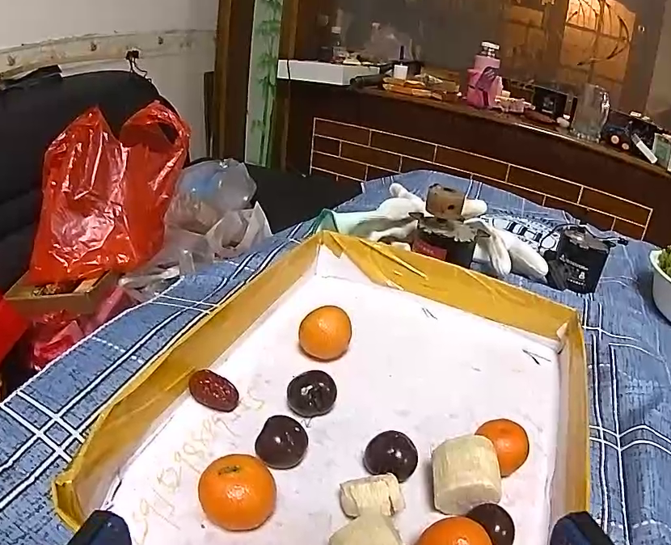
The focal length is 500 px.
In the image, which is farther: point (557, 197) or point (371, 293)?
point (557, 197)

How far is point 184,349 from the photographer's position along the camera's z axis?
274mm

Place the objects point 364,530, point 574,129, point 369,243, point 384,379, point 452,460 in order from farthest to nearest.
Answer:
point 574,129
point 369,243
point 384,379
point 452,460
point 364,530

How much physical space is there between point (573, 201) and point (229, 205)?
2.804 feet

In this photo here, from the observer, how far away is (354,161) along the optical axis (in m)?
1.424

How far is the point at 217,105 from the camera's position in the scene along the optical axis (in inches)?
64.35

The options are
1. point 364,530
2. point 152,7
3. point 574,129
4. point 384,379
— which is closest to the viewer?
point 364,530

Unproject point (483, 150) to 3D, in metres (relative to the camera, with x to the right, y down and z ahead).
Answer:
(0.379, -0.328, 1.234)

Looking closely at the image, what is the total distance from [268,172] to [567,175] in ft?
2.658

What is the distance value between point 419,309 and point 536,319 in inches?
3.88

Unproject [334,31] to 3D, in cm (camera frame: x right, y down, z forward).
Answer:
(-0.6, -80.5, 151.6)

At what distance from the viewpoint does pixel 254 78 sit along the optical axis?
164.7 centimetres

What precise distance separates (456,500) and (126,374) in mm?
207

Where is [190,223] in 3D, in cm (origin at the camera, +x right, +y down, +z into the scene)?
(-31.3, -11.3, 105.2)

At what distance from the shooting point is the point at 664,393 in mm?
313

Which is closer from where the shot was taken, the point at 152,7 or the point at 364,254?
the point at 364,254

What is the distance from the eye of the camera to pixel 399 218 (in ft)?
1.539

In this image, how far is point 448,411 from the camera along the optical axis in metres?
0.303

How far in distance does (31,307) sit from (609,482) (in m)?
0.835

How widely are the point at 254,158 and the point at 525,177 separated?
3.178 ft

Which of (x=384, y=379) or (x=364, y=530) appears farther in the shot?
(x=384, y=379)

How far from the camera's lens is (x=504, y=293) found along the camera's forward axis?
1.280 feet

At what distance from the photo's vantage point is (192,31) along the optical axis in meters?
1.648
